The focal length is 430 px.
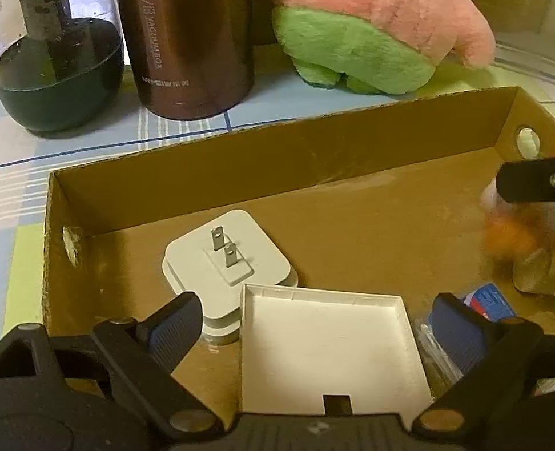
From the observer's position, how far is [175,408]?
67mm

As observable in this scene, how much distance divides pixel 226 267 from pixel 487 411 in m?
0.172

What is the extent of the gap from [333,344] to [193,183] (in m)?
0.129

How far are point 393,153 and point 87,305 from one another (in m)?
0.225

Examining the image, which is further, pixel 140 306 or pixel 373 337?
pixel 140 306

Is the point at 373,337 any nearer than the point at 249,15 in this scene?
Yes

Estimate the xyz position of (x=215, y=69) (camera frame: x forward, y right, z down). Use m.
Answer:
(0.325, -0.052, -0.124)

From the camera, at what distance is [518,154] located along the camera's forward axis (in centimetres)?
29.8

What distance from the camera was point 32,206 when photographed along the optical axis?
0.937 ft

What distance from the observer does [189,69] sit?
1.035ft

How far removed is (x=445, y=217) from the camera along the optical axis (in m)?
0.281

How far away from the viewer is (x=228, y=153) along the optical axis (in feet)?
0.822

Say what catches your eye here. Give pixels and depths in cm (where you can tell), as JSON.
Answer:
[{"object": "cardboard box", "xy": [273, 152], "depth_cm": 26.1}, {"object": "glass jar", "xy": [50, 44]}, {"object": "pale plug", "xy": [547, 272], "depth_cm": 21.3}, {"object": "white charger", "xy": [227, 266], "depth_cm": 22.1}, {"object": "brown flask", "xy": [187, 4], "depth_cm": 27.6}, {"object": "blue packet", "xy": [487, 298], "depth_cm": 20.7}]

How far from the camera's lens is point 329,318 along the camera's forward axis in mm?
209

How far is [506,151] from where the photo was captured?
0.311m

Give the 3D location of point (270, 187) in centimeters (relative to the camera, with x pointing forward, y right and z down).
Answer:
(28.2, -0.5, -2.5)

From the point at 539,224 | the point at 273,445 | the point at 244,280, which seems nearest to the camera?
the point at 273,445

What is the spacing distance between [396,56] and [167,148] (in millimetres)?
198
